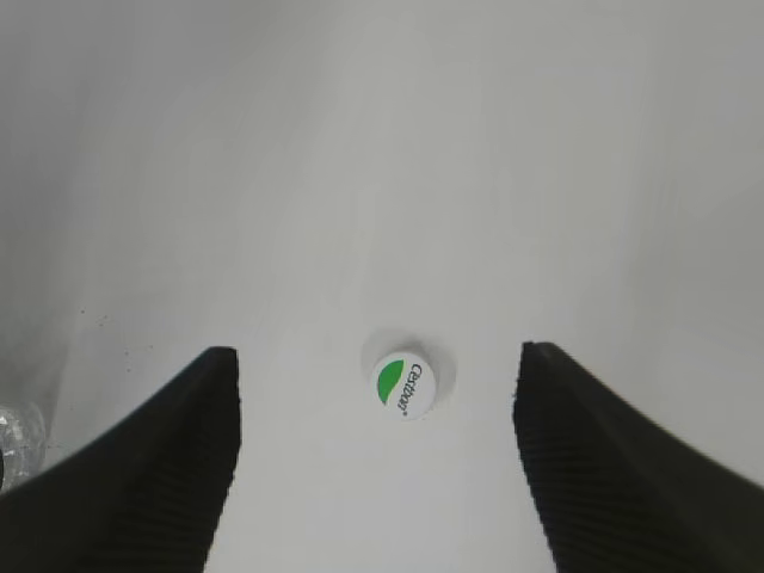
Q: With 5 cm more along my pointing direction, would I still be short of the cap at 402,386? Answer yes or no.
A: yes
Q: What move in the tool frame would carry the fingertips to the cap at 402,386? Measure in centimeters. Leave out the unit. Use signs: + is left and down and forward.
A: (-1.2, 8.2, 11.2)
